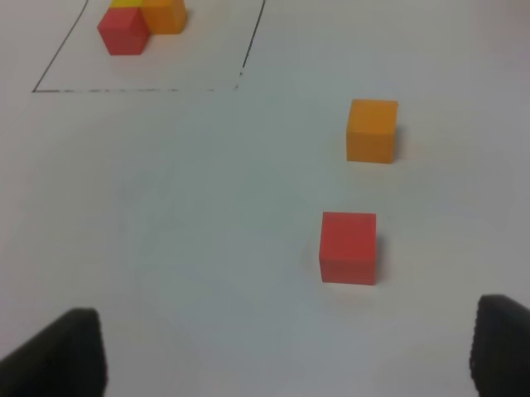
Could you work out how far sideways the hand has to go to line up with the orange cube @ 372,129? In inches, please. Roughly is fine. right: 4 in
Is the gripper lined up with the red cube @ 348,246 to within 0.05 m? no
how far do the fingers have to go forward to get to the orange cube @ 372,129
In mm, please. 316 mm
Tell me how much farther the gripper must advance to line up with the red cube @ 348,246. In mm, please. 222 mm
